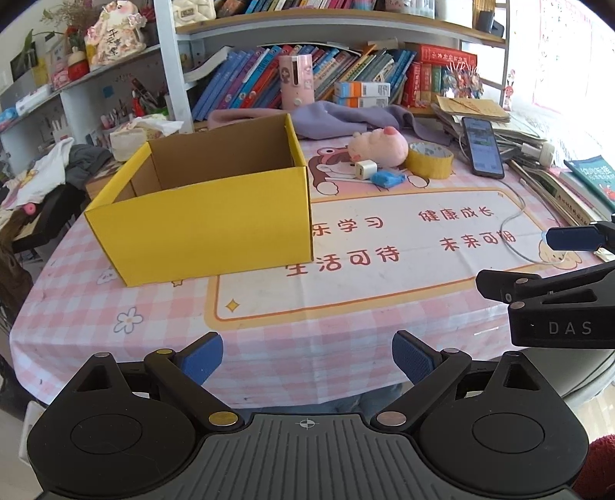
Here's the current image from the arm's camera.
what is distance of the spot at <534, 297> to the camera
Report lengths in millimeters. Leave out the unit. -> 105
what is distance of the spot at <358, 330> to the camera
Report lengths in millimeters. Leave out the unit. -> 260
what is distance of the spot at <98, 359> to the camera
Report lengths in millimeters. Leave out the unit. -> 77
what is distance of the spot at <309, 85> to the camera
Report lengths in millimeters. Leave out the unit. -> 612
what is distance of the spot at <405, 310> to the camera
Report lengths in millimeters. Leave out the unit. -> 271
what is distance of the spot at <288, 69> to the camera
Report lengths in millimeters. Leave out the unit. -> 570
